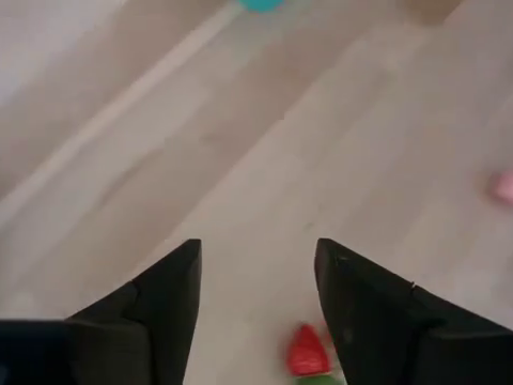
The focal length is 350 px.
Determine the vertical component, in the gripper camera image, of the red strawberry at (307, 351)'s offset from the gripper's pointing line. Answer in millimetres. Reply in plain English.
I'd say 122 mm down.
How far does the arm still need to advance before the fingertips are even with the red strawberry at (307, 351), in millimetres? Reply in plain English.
87 mm in the pointing direction.
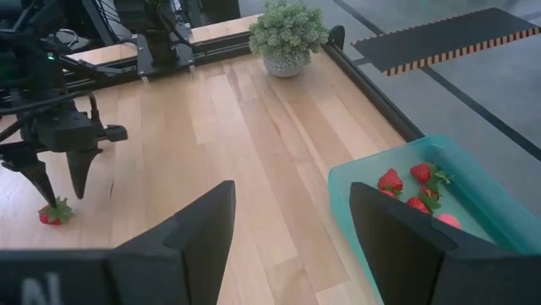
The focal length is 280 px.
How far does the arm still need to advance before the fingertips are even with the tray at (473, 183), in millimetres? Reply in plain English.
222 mm in the pointing direction.
